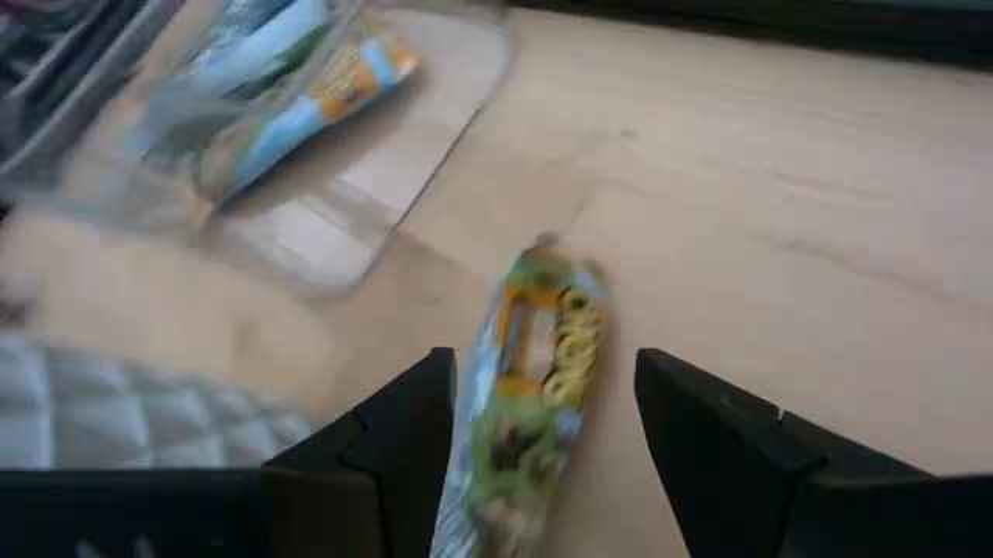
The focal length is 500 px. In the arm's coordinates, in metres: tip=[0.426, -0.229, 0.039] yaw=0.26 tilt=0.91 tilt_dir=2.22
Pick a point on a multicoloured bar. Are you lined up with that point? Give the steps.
Multicoloured bar: at (536, 365)
Spot straight below the gripper: (591, 399)
Error right in the image ≈ -0.012 m
Error up in the image ≈ 0.009 m
Image right, in the arm's axes = (cos(yaw), sin(yaw)) = (cos(0.26), sin(0.26)) = (0.966, 0.257)
Image up, in the arm's axes = (-sin(yaw), cos(yaw)) = (-0.257, 0.966)
Move = error right × image right + error up × image up = -0.012 × (0.966, 0.257) + 0.009 × (-0.257, 0.966) = (-0.014, 0.006) m
Goal = tip + move = (0.426, -0.229) + (-0.014, 0.006) = (0.412, -0.223) m
Distance to move = √((-0.014)² + 0.006²) = 0.015 m
Lined up (within 0.02 m)? 0.015 < 0.02, so yes
